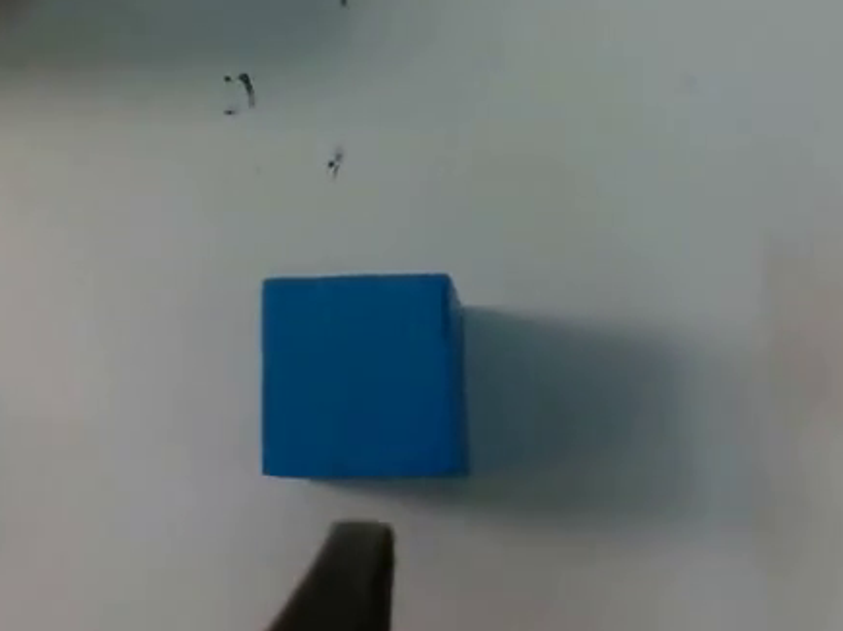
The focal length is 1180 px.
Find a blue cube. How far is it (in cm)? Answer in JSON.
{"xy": [360, 346], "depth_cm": 29.9}
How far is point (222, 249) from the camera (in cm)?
36.1
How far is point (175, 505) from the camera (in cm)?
34.5
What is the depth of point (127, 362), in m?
0.356
